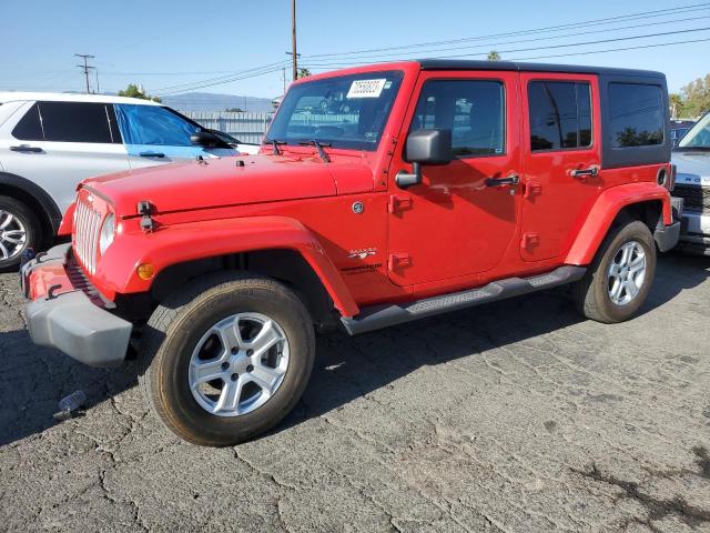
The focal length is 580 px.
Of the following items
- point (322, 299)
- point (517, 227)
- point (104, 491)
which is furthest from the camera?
point (517, 227)

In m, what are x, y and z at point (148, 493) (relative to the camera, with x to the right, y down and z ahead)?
(-0.93, 1.03, 2.64)

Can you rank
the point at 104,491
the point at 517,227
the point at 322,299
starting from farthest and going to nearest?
the point at 517,227
the point at 322,299
the point at 104,491

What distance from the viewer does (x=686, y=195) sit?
21.1 feet

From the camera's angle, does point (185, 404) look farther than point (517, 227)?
No

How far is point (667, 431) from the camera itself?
3.23 meters

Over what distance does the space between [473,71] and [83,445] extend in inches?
123

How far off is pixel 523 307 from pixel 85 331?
385 centimetres

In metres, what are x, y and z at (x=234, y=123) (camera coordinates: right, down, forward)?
(-3.82, -4.53, 18.55)

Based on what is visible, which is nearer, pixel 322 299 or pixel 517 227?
pixel 322 299

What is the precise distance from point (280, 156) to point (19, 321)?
2525mm

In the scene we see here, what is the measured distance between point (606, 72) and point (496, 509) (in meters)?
3.45

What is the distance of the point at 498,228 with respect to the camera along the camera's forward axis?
155 inches

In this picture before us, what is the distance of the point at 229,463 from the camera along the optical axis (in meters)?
2.88

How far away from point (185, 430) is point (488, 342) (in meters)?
2.46

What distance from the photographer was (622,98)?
15.3 ft

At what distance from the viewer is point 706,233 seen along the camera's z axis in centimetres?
621

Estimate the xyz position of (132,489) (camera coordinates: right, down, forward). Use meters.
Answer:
(-1.02, 1.02, 2.67)

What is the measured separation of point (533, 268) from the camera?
14.0ft

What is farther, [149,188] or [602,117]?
[602,117]

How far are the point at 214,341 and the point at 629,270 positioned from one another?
3.58m

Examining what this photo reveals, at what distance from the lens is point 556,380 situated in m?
3.84

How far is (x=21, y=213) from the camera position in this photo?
19.4 feet
